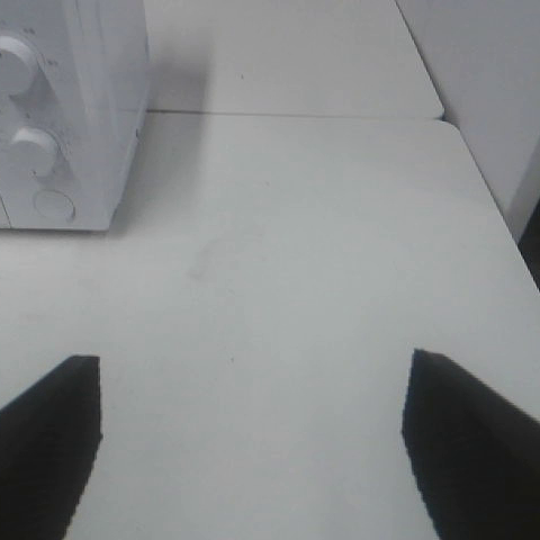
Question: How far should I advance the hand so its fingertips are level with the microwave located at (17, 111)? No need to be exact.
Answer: Approximately 362 millimetres.

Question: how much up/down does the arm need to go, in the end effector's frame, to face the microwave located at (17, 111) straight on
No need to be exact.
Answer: 13 millimetres up.

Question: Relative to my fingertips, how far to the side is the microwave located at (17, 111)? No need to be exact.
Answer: 180 millimetres to the left.

